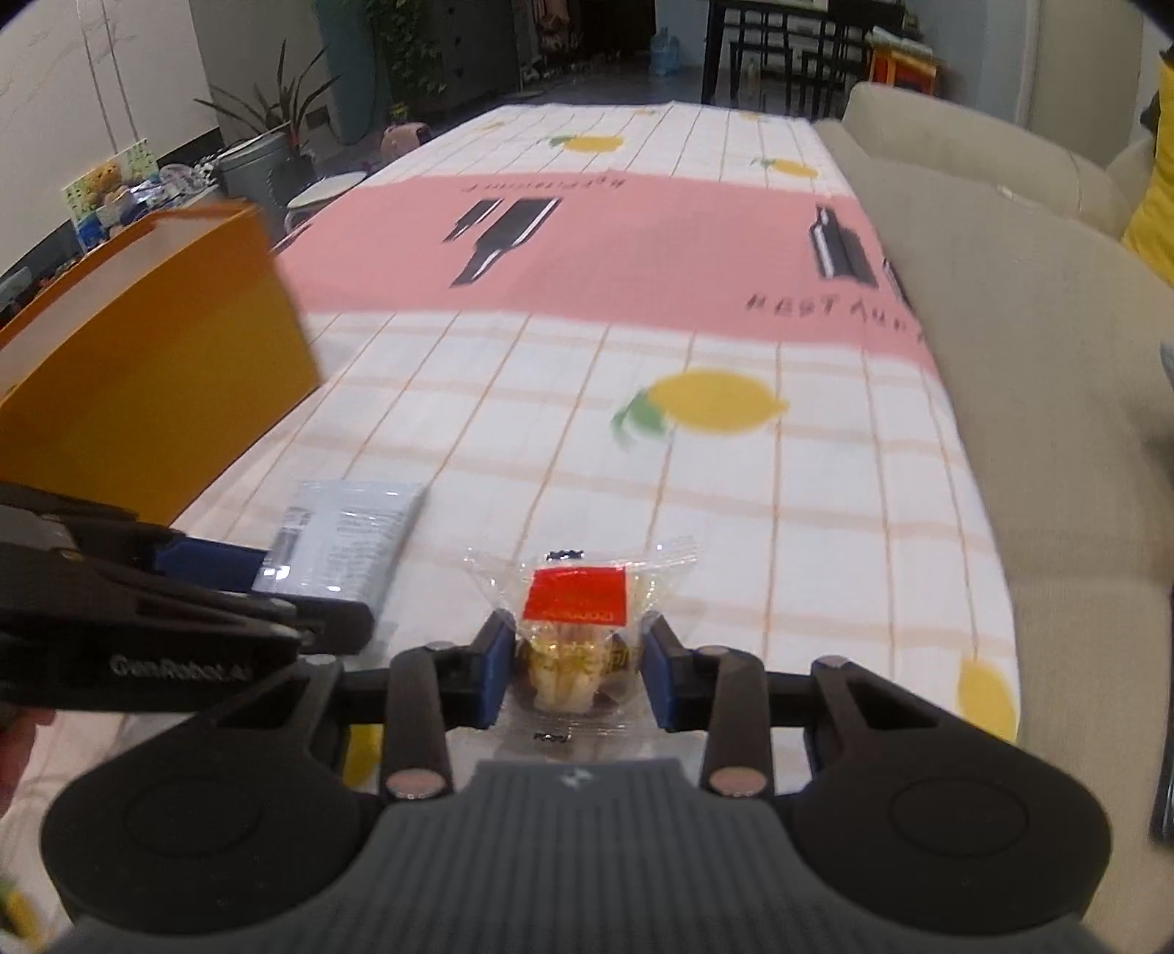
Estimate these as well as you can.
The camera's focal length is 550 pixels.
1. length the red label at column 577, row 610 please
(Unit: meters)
I'd say 0.022 m.
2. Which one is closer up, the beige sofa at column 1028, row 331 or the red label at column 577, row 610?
The red label, it seems.
